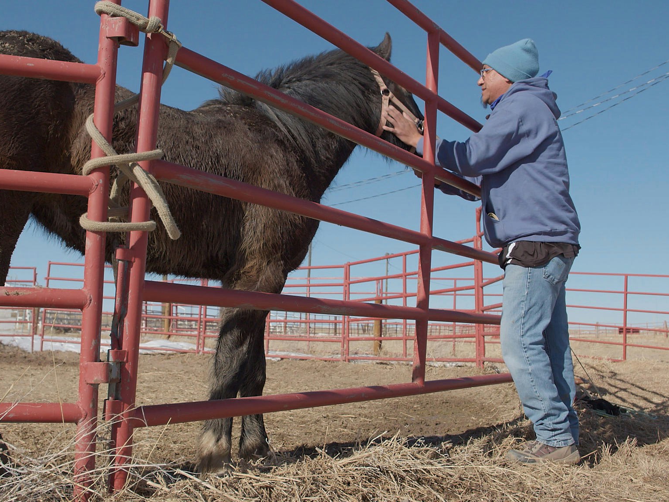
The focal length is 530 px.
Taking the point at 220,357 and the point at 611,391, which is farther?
the point at 611,391

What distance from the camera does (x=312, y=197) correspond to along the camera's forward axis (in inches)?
113

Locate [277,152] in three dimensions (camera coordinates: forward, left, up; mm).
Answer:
(2757, 304, 520)

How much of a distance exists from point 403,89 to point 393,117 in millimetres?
473

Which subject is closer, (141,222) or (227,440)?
(141,222)

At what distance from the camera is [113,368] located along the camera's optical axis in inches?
48.2

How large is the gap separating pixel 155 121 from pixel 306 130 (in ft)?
5.10

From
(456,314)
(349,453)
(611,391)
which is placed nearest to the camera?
(349,453)

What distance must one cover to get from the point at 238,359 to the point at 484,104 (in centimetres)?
169

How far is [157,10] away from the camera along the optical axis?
4.44 feet

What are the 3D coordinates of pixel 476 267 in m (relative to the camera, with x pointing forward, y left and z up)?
(7.08, -1.86, -0.22)

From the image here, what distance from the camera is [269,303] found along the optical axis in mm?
1586

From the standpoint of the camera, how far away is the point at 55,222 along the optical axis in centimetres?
233

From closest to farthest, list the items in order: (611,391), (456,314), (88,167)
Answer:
(88,167), (456,314), (611,391)

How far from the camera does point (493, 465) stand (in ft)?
6.08

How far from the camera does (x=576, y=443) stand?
2224 millimetres

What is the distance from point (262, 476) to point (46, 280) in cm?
1135

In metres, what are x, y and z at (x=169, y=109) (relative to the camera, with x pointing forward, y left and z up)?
(2.67, 0.86, 0.74)

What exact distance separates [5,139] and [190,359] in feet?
23.7

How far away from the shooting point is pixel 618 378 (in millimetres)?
5996

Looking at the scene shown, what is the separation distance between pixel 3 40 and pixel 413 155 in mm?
1893

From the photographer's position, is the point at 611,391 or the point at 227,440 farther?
the point at 611,391

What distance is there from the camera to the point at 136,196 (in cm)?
130
